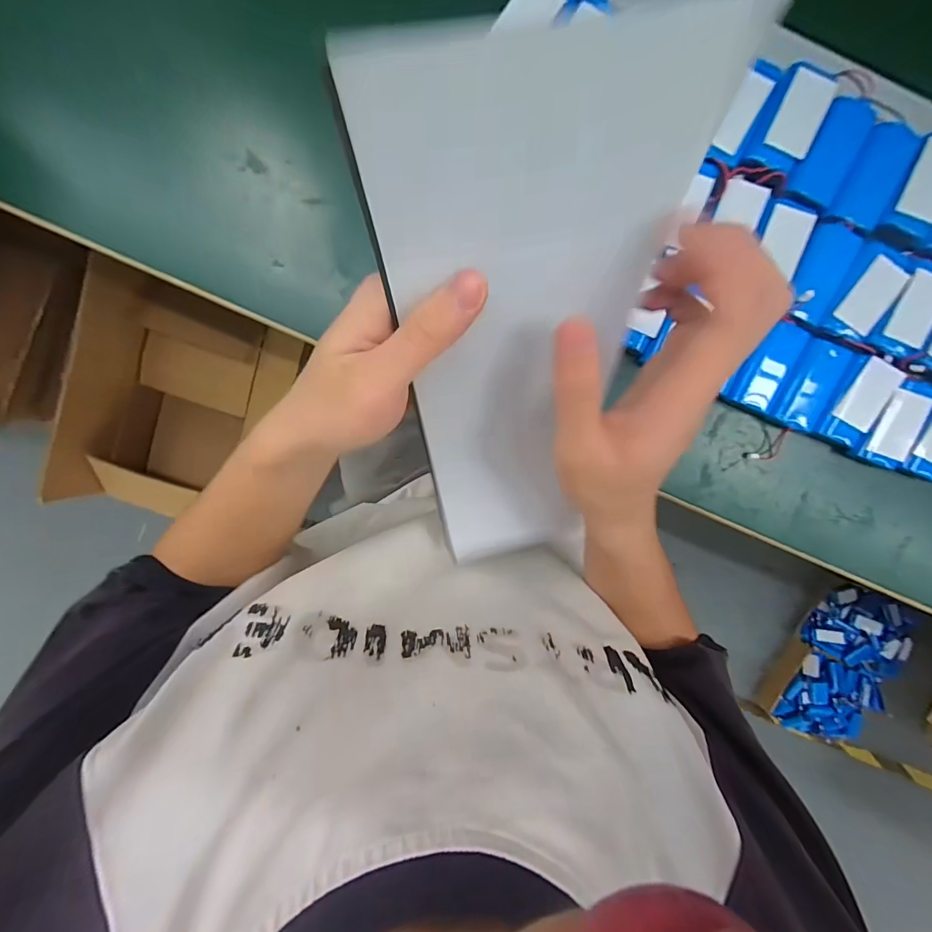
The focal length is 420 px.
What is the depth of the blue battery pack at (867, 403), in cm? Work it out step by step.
Opposite edges: (888, 362), (833, 443)
Actual size ≈ 7.7 cm
Apparent size = √((888 − 833)² + (443 − 362)²) = 98 px
Depth = focal length × actual size / apparent size = 420 × 7.7 / 98 = 33.0 cm
